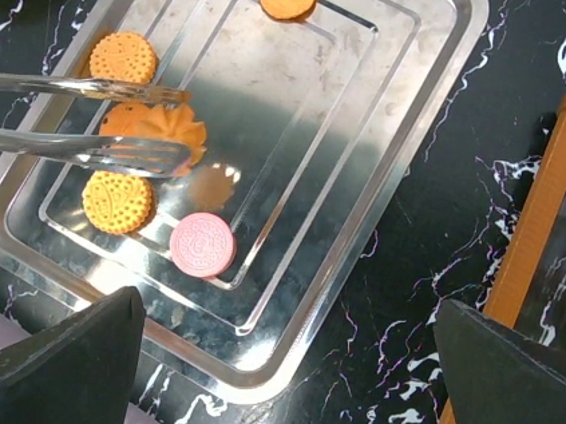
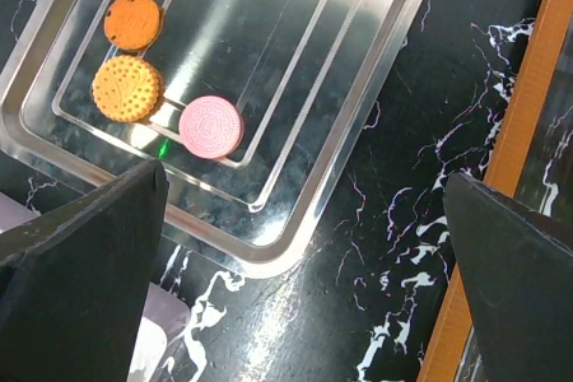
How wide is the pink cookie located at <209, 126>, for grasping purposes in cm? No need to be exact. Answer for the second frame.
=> roughly 5 cm
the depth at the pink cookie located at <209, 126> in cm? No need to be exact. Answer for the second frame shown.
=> roughly 36 cm
